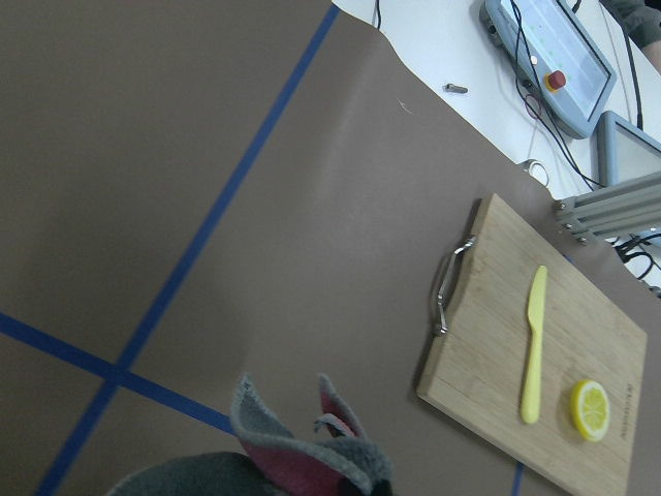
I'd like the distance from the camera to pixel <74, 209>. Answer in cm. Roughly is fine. 32 cm.
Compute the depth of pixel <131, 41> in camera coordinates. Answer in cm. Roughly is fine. 36 cm.
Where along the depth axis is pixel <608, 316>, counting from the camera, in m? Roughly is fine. 0.60 m.
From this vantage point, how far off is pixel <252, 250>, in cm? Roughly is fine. 38 cm.
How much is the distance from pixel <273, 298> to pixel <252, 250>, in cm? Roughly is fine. 4 cm.
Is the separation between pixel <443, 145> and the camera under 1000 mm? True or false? True.
